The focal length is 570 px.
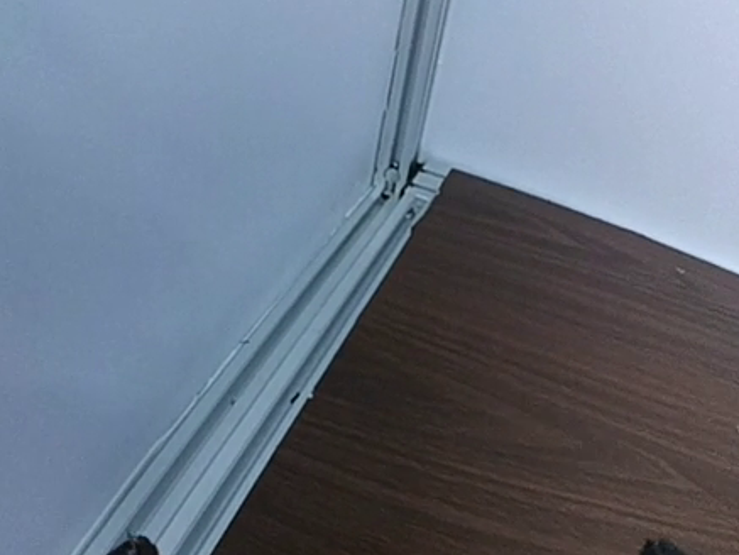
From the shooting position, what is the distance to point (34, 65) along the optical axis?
130 mm

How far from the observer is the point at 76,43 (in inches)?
5.60

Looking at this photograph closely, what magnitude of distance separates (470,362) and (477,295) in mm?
59

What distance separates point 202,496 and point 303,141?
0.205 metres

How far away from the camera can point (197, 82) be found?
209mm

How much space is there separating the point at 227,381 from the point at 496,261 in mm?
194

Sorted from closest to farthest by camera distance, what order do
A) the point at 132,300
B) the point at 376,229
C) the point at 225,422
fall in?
the point at 132,300 → the point at 225,422 → the point at 376,229

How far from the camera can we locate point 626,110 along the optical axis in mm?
421

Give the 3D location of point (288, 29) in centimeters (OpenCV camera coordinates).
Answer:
(-4.1, -12.4, 26.6)

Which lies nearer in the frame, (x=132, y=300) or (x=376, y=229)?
(x=132, y=300)

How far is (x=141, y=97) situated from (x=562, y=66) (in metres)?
0.356

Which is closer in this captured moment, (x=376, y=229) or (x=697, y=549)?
(x=697, y=549)

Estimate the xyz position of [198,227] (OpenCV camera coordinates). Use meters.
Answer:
(-0.077, -0.022, 0.248)

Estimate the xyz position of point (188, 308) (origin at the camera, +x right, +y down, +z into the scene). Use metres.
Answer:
(-0.084, 0.014, 0.256)

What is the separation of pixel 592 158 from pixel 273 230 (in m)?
0.288

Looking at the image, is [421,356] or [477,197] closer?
[421,356]

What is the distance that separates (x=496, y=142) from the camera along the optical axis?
481 millimetres

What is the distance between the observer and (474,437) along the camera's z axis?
0.851ft

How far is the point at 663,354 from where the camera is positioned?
1.056 feet

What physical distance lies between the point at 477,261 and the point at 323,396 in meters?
0.156

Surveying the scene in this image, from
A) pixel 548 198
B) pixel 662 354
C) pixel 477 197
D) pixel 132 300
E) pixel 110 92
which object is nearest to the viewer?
pixel 110 92

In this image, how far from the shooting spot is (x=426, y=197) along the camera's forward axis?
1.435ft

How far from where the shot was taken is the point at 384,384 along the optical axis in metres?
0.279
